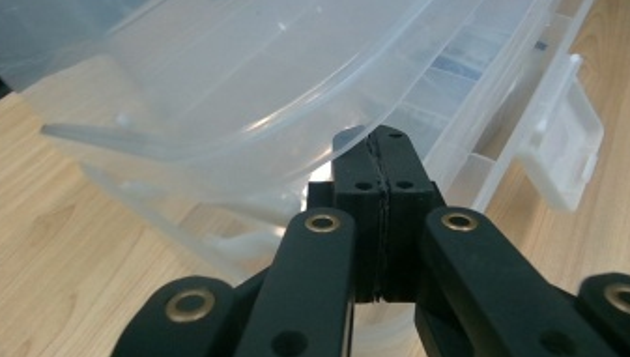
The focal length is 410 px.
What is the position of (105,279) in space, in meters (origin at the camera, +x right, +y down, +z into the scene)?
(-0.138, 0.067, 0.277)

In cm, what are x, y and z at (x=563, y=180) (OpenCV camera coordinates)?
(13.5, 0.1, 21.2)

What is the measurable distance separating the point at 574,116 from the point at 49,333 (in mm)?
341

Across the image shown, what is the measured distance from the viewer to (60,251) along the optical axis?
0.295m

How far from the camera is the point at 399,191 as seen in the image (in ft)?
0.285

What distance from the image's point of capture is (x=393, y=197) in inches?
3.42

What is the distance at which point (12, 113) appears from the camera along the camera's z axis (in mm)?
399

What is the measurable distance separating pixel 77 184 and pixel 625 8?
53.5 cm

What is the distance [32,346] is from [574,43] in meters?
0.484

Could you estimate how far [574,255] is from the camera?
243 mm

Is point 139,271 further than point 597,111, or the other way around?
point 597,111

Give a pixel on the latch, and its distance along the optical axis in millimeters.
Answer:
(567, 144), 221 millimeters

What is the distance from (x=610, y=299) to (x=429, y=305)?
3.3 centimetres

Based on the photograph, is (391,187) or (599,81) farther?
(599,81)

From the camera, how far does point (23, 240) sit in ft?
1.002

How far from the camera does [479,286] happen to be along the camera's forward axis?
5.9 cm

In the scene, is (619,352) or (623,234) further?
(623,234)

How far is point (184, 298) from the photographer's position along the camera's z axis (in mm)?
63
